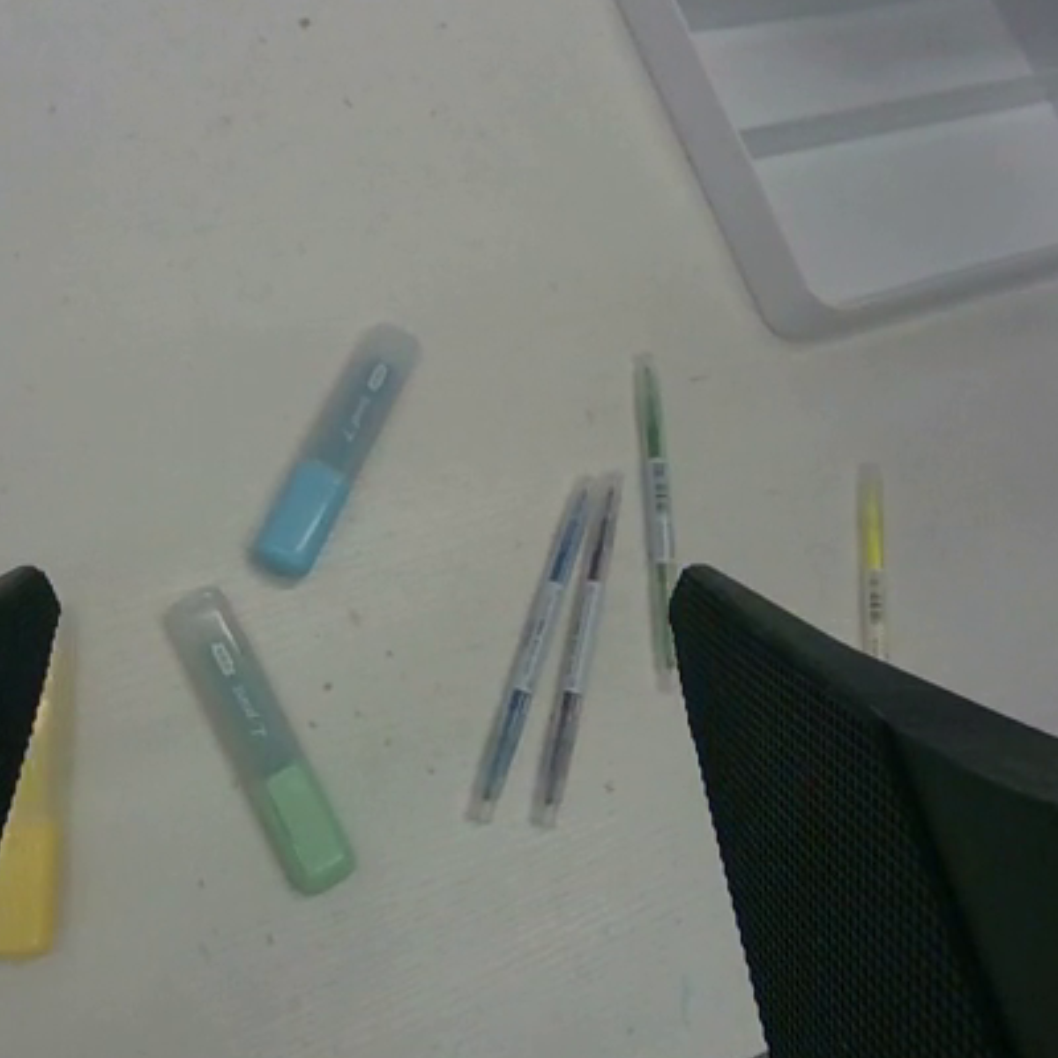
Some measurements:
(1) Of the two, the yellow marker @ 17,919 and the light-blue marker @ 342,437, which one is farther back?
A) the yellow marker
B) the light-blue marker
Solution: B
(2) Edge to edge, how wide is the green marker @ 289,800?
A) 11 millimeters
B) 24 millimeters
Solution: B
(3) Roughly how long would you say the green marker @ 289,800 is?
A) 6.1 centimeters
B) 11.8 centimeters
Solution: B
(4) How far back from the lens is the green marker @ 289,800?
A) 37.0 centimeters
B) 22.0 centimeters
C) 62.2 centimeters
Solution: A
